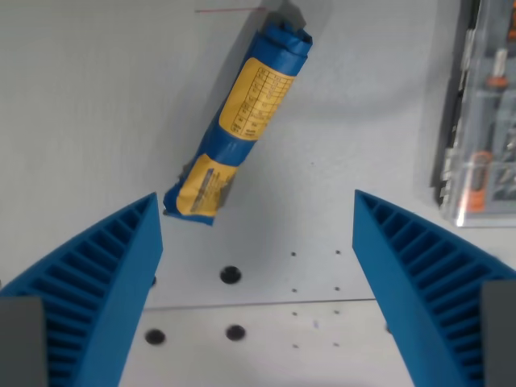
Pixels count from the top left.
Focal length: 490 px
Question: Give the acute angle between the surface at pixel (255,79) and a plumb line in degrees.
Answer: 59

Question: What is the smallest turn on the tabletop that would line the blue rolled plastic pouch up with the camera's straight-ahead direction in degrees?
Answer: 30

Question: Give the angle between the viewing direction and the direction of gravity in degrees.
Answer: 26

